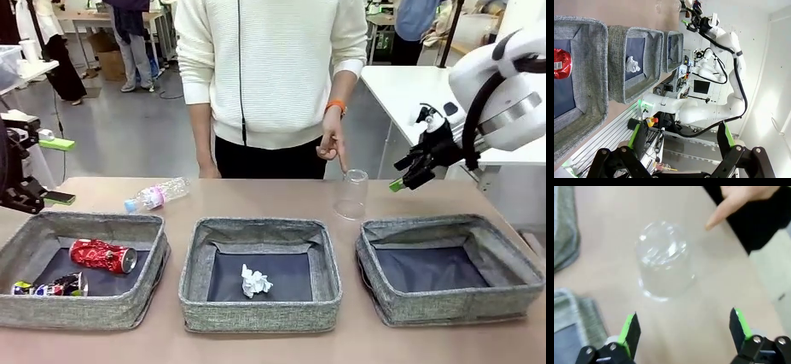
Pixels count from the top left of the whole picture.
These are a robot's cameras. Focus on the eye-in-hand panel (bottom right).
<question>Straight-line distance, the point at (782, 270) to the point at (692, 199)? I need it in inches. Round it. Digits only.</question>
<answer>51</answer>
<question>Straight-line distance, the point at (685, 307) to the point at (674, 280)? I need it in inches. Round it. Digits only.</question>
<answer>2</answer>
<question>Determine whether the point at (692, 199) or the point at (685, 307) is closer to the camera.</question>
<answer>point at (685, 307)</answer>
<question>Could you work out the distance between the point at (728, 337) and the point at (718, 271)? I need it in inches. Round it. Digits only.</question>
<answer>4</answer>
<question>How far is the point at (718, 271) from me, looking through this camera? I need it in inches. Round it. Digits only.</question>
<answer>11</answer>
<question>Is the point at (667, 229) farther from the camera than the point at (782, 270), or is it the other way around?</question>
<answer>point at (782, 270)</answer>
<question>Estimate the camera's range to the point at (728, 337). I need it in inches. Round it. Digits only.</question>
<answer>9</answer>
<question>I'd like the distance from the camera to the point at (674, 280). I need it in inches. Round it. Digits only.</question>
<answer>10</answer>
